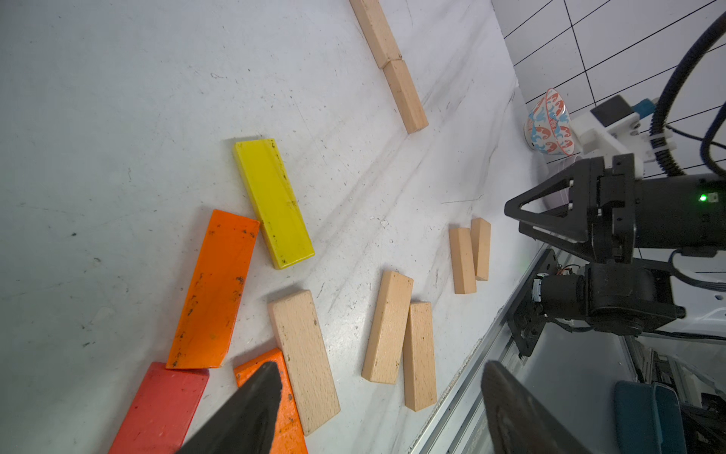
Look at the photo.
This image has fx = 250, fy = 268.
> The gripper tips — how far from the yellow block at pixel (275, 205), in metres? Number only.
0.133
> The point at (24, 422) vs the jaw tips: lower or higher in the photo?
lower
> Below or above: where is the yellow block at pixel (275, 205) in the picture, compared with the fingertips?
above
